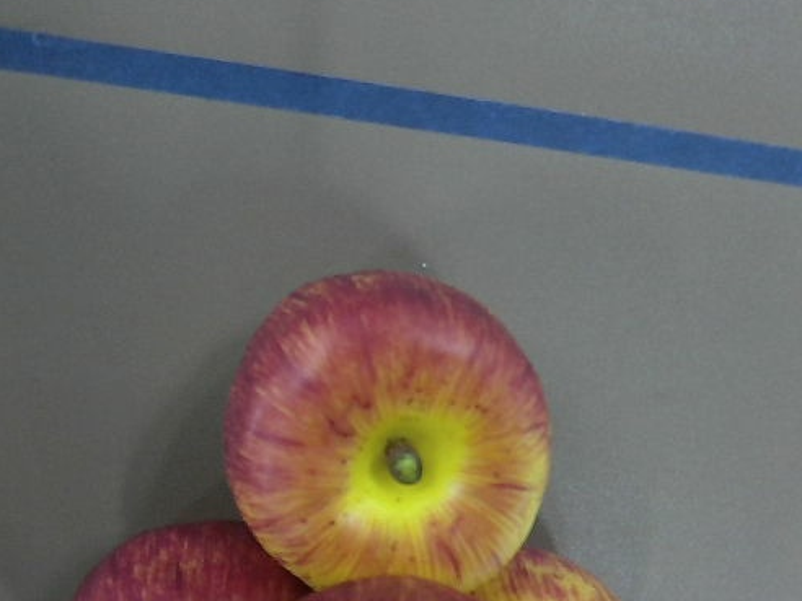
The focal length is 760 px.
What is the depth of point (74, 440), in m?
0.20
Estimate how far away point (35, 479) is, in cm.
19.5
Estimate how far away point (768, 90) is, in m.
0.20
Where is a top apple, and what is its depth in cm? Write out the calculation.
Pixel: (387, 430)
Endpoints: (225, 427), (548, 431)
Apparent size = √((548 - 225)² + (431 - 427)²) = 323 px
Actual size ≈ 6.2 cm
Depth = focal length × actual size / apparent size = 760 × 6.2 / 323 = 14.6 cm
